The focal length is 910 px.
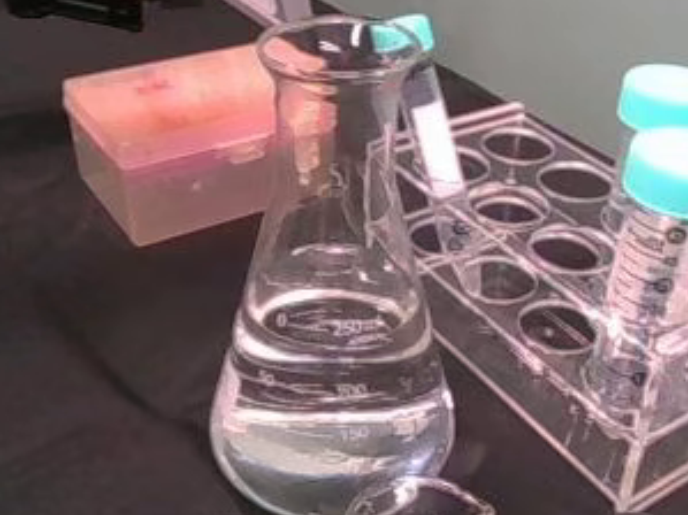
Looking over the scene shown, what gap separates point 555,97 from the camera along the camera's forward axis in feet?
3.40

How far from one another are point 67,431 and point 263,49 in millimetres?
164

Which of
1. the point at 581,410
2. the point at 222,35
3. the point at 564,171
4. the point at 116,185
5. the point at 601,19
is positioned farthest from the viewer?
the point at 601,19

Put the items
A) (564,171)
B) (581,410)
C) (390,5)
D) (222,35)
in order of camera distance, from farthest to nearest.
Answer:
(390,5) > (222,35) > (564,171) > (581,410)

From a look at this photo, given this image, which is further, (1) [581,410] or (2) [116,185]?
(2) [116,185]

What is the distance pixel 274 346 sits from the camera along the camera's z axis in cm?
27.4

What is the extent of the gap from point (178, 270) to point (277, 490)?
0.15m

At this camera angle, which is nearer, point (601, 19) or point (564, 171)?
point (564, 171)

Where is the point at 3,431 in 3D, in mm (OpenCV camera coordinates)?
(-119, 61, 326)

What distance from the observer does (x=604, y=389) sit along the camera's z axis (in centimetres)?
30.2

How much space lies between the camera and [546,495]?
1.007 feet

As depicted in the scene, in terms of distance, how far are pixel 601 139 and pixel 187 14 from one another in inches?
20.44

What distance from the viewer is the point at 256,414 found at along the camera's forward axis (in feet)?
0.93

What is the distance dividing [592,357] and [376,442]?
0.08m

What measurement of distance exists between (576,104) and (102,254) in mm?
725

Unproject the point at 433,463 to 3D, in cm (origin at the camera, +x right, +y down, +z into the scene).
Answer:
(3.0, 6.8, 29.9)

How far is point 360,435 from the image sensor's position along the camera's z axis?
0.28 m

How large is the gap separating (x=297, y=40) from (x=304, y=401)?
10.7cm

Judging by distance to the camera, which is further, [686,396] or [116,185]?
[116,185]

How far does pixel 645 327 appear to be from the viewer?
27.8cm

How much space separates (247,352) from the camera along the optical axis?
0.28 m

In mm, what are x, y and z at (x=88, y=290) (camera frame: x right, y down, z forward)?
(-109, 14, 394)

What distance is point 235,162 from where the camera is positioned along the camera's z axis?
429 mm
